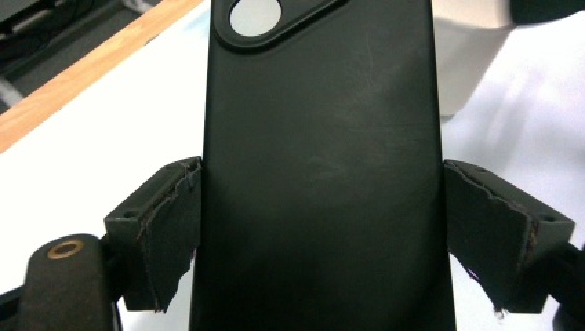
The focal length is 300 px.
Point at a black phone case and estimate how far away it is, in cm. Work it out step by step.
Pixel: (323, 257)
Endpoints: (204, 165), (440, 165)
Apparent size = 440 - 204 = 236 px
Physical size: about 7.4 cm
Distance from the camera = focal length * physical size / apparent size = 300 * 7.4 / 236 = 9.4 cm
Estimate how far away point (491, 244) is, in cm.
7.2
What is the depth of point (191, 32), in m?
0.383
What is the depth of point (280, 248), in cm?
9.0
